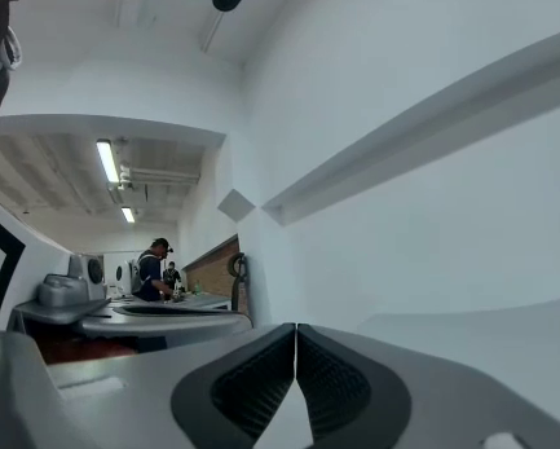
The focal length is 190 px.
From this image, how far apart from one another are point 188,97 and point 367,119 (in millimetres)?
1442

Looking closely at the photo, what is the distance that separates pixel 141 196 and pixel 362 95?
4486 millimetres

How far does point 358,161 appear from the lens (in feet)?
2.813

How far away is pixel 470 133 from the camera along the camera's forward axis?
1.499 feet

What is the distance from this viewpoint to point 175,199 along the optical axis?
4.762 metres

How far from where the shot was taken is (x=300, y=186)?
1.103 meters

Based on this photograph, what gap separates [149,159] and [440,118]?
13.195ft

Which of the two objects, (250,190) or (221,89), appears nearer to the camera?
(250,190)

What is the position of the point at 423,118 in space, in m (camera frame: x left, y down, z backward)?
(-0.521, -0.401, -0.556)

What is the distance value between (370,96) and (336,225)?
63.5 centimetres

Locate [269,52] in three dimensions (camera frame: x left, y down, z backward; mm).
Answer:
(120, -1411, -1308)

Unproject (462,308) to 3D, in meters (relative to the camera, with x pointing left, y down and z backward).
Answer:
(-0.648, 0.306, -0.490)

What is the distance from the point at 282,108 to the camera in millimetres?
1135

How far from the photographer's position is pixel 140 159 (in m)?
3.087

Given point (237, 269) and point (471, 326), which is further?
point (237, 269)

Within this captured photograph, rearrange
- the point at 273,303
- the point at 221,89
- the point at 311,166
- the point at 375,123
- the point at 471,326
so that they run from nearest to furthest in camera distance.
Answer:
the point at 471,326 < the point at 375,123 < the point at 311,166 < the point at 273,303 < the point at 221,89

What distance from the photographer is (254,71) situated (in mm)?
1520

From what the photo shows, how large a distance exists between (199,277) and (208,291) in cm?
75.4

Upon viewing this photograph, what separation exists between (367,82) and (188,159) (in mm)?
3467

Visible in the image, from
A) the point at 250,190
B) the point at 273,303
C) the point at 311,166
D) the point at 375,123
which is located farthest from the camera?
the point at 250,190

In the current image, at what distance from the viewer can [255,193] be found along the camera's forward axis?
4.494ft

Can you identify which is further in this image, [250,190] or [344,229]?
[250,190]

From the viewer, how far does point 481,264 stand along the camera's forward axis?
1.464ft
